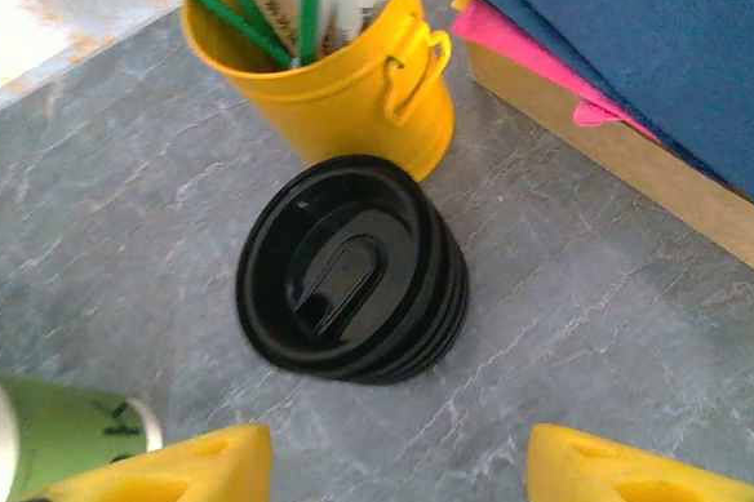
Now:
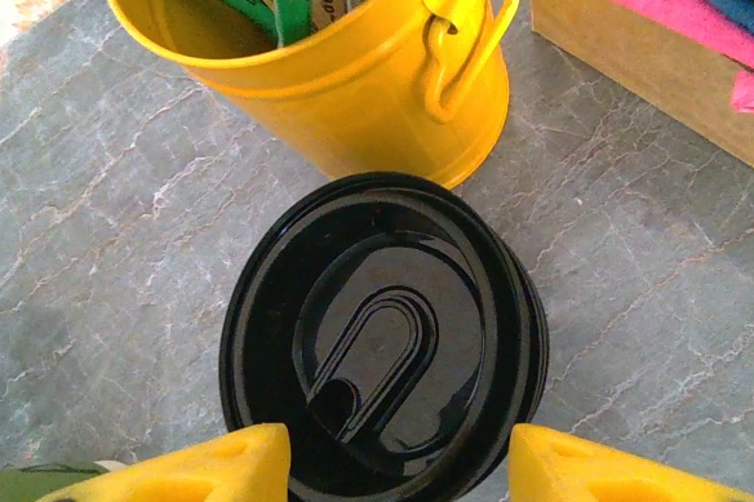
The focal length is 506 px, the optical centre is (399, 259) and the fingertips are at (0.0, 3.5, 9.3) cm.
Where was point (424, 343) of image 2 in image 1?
[377, 268]
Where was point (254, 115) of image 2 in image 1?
[271, 117]
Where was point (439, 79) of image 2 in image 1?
[394, 96]
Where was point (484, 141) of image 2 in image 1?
[434, 152]
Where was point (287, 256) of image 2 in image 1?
[285, 214]
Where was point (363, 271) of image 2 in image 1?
[339, 226]
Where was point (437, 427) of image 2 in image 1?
[384, 321]
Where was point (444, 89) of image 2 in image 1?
[399, 105]
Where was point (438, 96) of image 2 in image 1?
[393, 108]
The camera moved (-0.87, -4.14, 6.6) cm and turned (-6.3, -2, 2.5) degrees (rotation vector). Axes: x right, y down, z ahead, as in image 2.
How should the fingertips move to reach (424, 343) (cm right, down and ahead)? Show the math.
In image 1: (377, 268)
Lens distortion: small
Without the rotation = (377, 268) rotated by (6.3, 2, -2.5) degrees = (394, 213)
Disparity in y = 213 - 343 = -130 px
Pixels from centre = 213 - 259 = -46 px
Depth = (focal length * move down - pixels from centre * move ahead) / disparity = (506 * (-4.14) - (-46) * 6.6) / (-130) = (-2094.84 - (-303.6)) / (-130) = -1791.24 / (-130) = 13.8 cm
Right of the camera = (x - centre x) * depth / focal length = (424 - 399) * 13.8 / 506 = 0.7 cm
Down from the camera = (y - centre y) * depth / focal length = (343 - 259) * 13.8 / 506 = 2.3 cm
From the fingertips = (right, down, depth) - fingertips = (0.7, 2.3, 13.8) - (0.0, 3.5, 9.3) = (0.7, -1.2, 4.5) cm
Would the fingertips close on that exact spot? no
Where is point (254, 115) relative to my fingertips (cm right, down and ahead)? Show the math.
In image 1: (271, 117)
Lens distortion: small
Without the rotation = (271, 117) rotated by (6.3, 2, -2.5) degrees = (278, 62)
Disparity in y = 62 - 115 = -53 px
Pixels from centre = 62 - 259 = -197 px
Depth = (focal length * move down - pixels from centre * move ahead) / disparity = (506 * (-4.14) - (-197) * 6.6) / (-53) = (-2094.84 - (-1300.2)) / (-53) = -794.64 / (-53) = 15.0 cm
Right of the camera = (x - centre x) * depth / focal length = (254 - 399) * 15.0 / 506 = -4.3 cm
Down from the camera = (y - centre y) * depth / focal length = (115 - 259) * 15.0 / 506 = -4.3 cm
From the fingertips = (right, down, depth) - fingertips = (-4.3, -4.3, 15.0) - (0.0, 3.5, 9.3) = (-4.3, -7.8, 5.7) cm
Would the fingertips close on that exact spot? no
